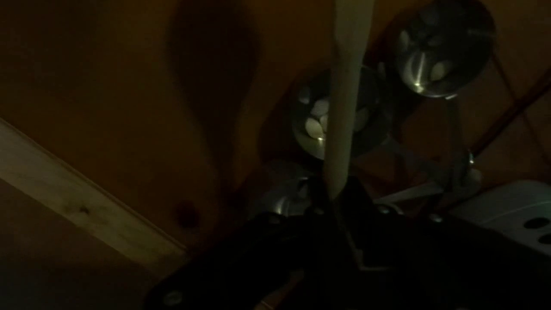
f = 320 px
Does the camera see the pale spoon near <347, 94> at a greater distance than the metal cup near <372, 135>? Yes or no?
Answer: no
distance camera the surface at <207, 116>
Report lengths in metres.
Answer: 0.248 m
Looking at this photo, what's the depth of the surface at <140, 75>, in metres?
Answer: 0.231 m
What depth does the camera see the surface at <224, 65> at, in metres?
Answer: 0.230 m
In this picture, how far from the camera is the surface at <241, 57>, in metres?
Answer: 0.227 m
